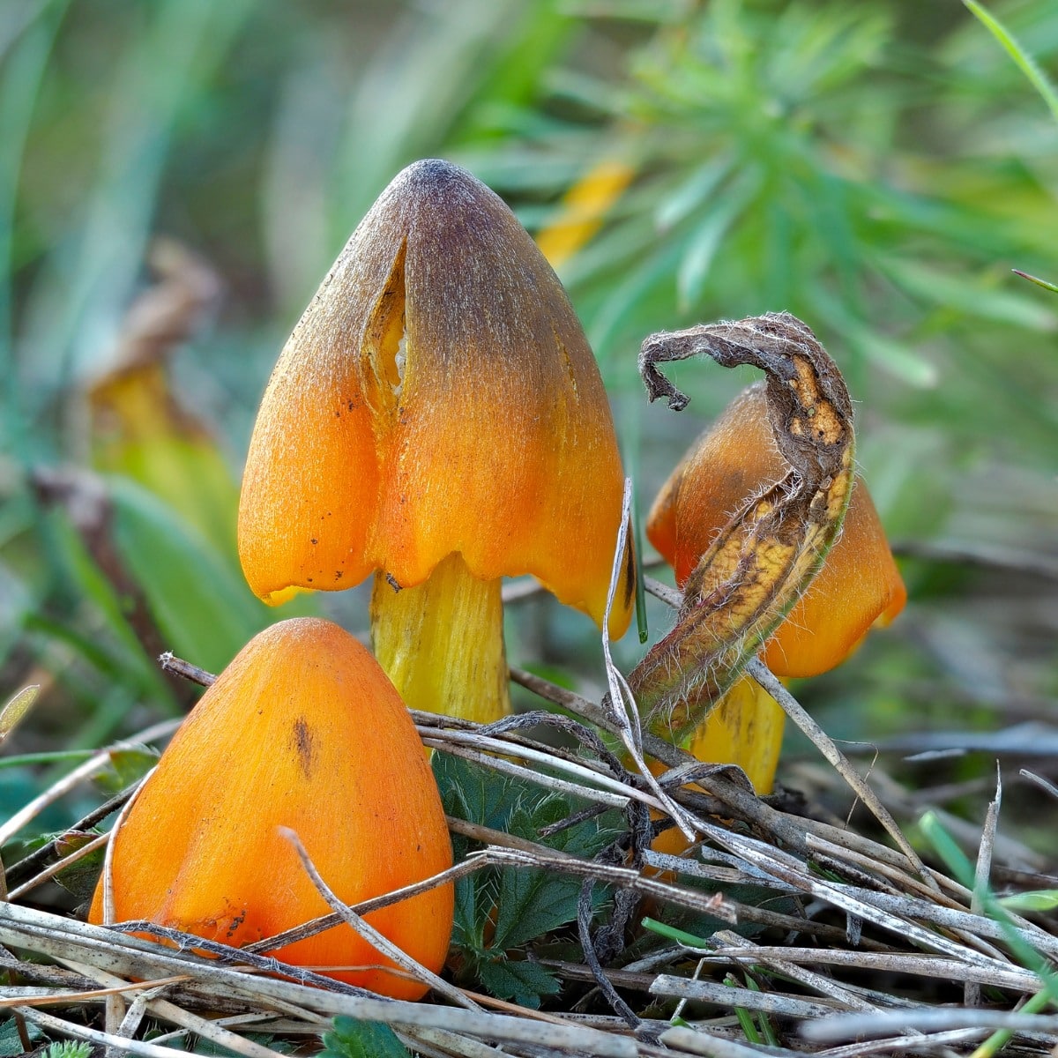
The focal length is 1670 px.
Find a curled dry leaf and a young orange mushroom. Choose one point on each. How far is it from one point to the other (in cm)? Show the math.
Curled dry leaf: pixel (762, 522), depth ≈ 13.7 cm
Young orange mushroom: pixel (438, 440), depth ≈ 13.5 cm
Offset across the image ≈ 2.7 cm
Depth offset = 13.7 − 13.5 = 0.2 cm
Distance = √(offset across the image² + depth offset²) = √(2.7² + 0.2²) = 2.7 cm
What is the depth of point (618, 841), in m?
0.138
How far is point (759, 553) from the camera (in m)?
0.138
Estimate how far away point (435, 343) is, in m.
0.137
